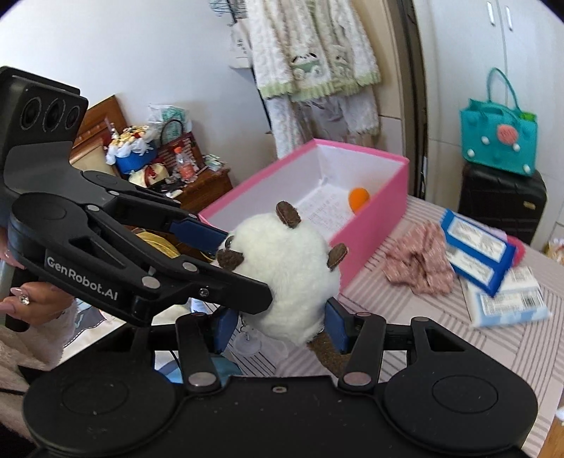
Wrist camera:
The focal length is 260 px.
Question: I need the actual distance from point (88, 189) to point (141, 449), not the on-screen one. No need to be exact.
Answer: 15 cm

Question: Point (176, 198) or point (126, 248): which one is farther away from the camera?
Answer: Point (176, 198)

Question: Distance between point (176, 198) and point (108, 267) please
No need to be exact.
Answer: 109 cm

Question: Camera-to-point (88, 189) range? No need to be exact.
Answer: 13 cm

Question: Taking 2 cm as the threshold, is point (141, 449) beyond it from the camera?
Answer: Yes

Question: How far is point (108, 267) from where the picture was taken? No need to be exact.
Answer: 8 cm

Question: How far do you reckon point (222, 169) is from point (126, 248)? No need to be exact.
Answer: 112 cm

